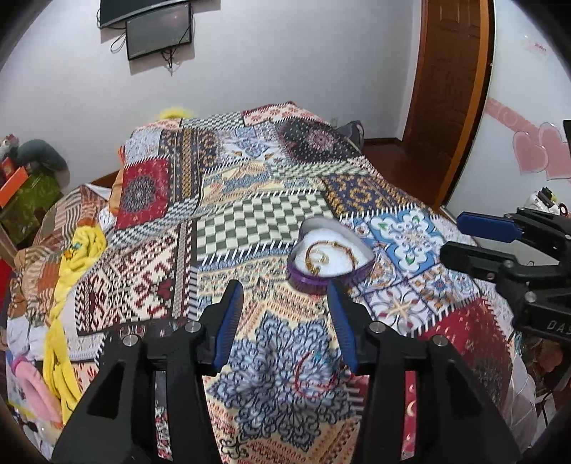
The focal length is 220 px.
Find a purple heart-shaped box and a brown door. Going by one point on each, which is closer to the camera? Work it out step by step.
Purple heart-shaped box: pixel (321, 281), depth: about 21.4 cm
Brown door: pixel (449, 89), depth: about 114.4 cm
Depths: 21.4 < 114.4
Answer: purple heart-shaped box
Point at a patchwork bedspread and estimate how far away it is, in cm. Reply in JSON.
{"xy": [250, 221], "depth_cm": 30.6}
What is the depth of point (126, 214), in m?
0.46
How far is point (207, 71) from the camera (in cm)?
103.0
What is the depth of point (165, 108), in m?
1.08
